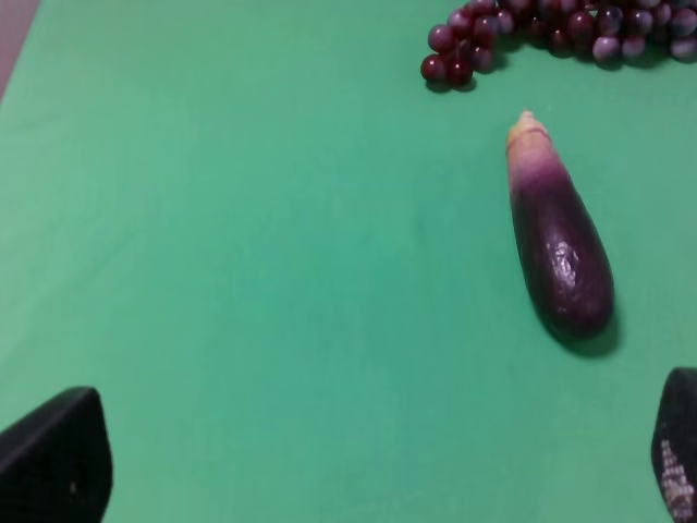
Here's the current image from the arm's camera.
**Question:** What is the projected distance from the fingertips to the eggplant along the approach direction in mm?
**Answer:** 229 millimetres

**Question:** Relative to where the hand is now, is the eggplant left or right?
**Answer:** Right

